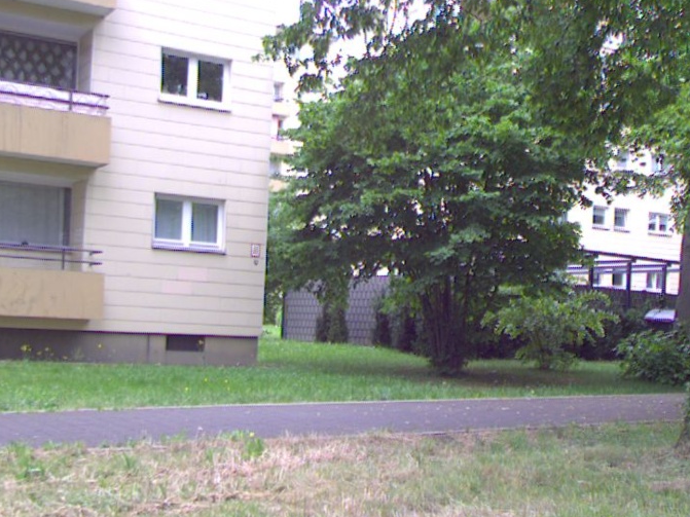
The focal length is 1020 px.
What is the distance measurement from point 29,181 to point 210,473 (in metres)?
13.0

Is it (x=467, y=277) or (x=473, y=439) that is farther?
(x=467, y=277)

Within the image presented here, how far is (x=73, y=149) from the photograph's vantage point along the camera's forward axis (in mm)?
17553

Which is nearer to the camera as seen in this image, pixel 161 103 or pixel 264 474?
pixel 264 474

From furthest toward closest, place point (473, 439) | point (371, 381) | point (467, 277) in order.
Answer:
point (467, 277)
point (371, 381)
point (473, 439)

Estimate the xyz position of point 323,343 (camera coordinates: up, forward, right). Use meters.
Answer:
(-2.04, 25.08, -0.53)

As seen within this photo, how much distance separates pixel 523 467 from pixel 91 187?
1254 cm

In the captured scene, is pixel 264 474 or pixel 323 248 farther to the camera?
pixel 323 248

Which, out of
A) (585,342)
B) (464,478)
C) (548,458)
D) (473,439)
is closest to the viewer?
(464,478)

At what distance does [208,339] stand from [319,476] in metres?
12.7

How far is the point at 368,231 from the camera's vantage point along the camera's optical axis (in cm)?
2068

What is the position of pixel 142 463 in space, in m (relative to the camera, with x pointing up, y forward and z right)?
(-1.41, 7.19, -1.44)

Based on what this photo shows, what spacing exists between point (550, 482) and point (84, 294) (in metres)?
12.1

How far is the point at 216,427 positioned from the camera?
942cm

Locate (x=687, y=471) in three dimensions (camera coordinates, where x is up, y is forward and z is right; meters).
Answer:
(-1.61, 7.98, 2.69)

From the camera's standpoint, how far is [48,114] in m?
17.3

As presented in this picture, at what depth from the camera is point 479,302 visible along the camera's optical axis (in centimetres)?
2018

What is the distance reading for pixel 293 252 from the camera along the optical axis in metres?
21.0

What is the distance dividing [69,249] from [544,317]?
10470mm

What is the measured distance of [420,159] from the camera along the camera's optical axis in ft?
56.0

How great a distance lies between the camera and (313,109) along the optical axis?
1853cm

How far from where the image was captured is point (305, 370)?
17.7 m

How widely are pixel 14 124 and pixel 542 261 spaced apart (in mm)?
10323
